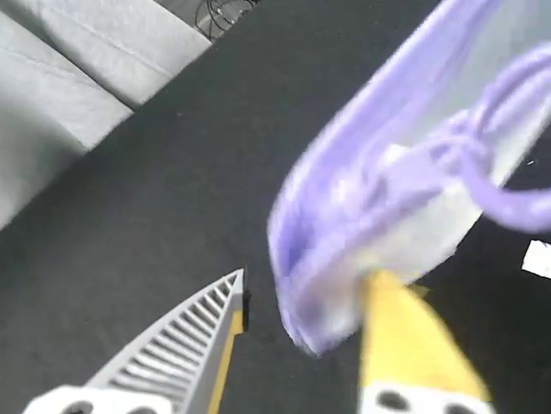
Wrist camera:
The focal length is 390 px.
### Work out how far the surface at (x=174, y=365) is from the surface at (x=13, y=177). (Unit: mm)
around 367 mm

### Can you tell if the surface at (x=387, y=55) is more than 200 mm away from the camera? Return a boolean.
true

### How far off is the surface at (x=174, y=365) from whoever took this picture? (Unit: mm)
around 87 mm

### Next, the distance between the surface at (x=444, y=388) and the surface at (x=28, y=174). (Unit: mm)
around 409 mm

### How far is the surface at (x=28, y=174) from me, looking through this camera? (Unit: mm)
around 378 mm

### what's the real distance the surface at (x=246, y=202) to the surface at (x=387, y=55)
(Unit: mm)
around 172 mm

